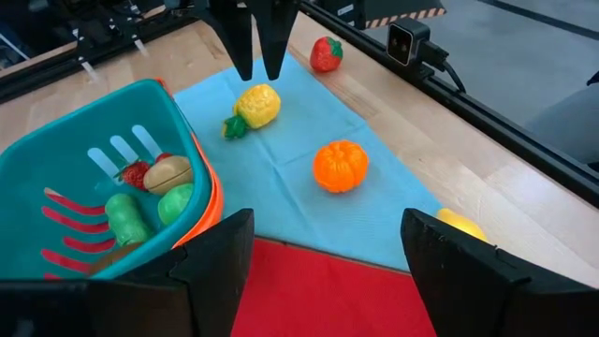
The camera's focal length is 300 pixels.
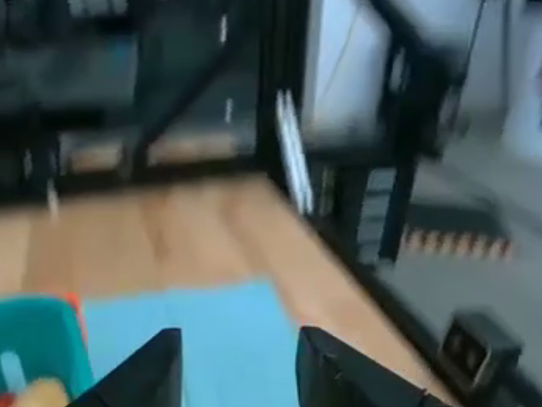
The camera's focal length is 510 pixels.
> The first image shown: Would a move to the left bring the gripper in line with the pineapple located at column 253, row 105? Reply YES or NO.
YES
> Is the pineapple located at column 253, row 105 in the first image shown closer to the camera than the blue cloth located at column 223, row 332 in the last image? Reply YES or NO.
YES
